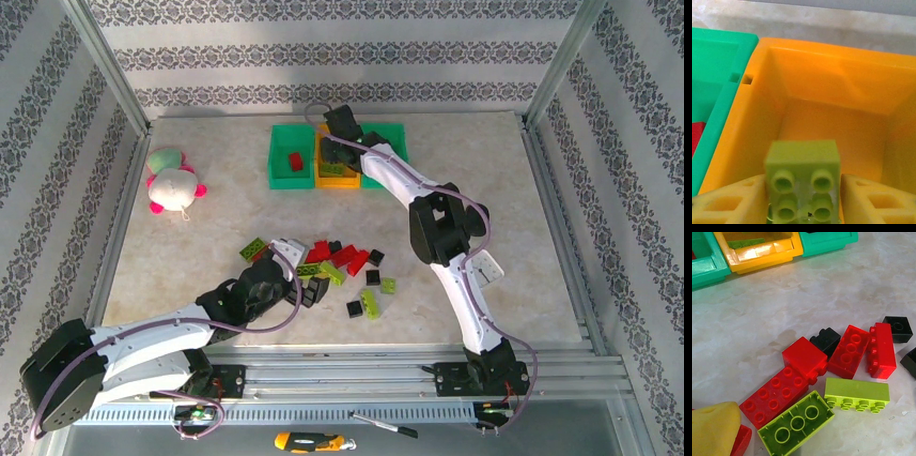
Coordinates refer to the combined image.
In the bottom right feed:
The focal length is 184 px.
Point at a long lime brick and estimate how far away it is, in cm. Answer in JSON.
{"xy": [857, 393], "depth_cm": 17.7}
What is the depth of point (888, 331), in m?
0.23
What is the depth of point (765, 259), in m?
0.28
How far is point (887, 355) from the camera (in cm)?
20.6
